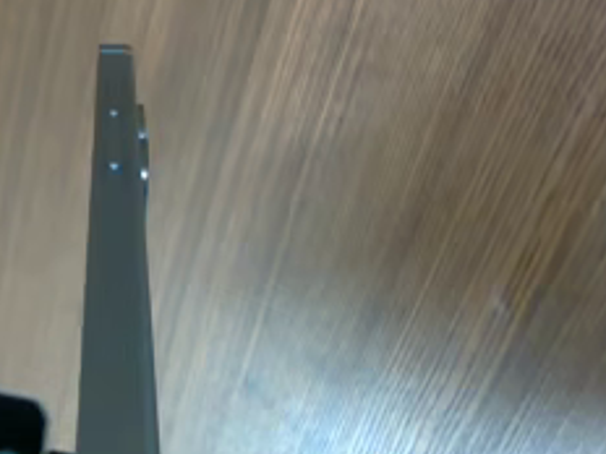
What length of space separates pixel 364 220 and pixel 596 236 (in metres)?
0.092

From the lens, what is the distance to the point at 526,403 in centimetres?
36.0

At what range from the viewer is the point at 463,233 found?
0.364 m

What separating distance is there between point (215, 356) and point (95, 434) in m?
0.359

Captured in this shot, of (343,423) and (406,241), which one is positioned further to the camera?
(343,423)

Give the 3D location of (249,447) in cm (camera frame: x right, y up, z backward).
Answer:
(-2.9, -11.3, -43.7)

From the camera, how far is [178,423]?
46.0cm

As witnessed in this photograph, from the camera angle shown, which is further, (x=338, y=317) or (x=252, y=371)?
(x=252, y=371)

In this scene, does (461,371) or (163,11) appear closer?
(461,371)

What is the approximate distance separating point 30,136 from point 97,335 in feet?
1.384

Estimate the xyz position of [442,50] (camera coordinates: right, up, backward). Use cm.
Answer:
(5.2, 7.0, -35.7)

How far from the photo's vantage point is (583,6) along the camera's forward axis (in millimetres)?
330

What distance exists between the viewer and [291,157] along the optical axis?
40.0 centimetres

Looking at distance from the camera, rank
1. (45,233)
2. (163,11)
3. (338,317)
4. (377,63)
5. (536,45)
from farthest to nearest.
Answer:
(45,233) → (163,11) → (338,317) → (377,63) → (536,45)

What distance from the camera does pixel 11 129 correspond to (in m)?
0.497

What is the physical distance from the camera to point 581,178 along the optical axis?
0.338m

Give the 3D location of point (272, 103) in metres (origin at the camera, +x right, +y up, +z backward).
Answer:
(-0.016, 0.057, -0.400)

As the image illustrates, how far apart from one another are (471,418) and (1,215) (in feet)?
1.012

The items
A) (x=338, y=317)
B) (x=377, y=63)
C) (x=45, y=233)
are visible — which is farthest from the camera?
(x=45, y=233)

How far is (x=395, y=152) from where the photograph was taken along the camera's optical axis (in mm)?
374

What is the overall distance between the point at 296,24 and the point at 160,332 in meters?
0.179

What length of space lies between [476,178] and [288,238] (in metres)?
0.092

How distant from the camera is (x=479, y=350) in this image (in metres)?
0.367
